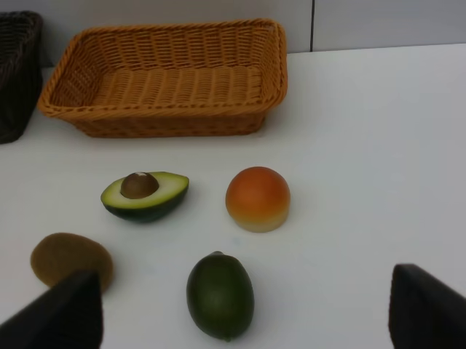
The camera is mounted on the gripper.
Question: Does the brown kiwi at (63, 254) lie within pixel columns 0 to width / 2?
a. no
b. yes
Answer: b

Question: Sweeping your eyes right to left across the picture, which one do you see second, the brown kiwi or the avocado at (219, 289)?
a. the avocado
b. the brown kiwi
Answer: b

